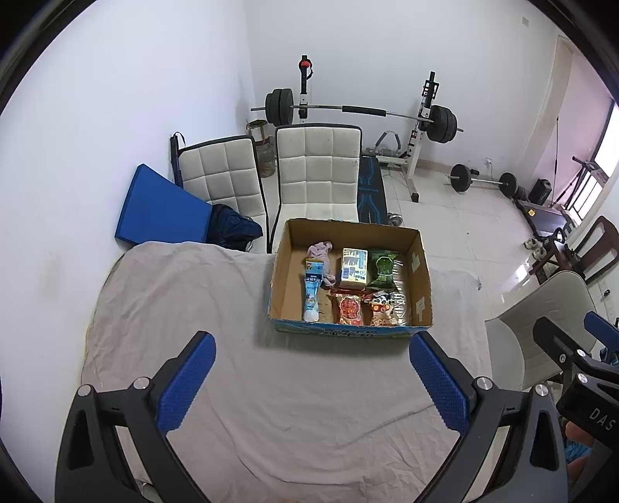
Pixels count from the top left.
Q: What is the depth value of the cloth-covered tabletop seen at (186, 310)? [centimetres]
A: approx. 53.8 cm
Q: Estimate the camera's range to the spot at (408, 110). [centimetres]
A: approx. 165.6 cm
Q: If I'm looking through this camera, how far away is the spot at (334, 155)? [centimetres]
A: approx. 100.8 cm
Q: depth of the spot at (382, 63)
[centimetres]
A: approx. 133.5 cm
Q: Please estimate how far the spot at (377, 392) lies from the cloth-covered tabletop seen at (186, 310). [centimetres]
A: approx. 49.2 cm
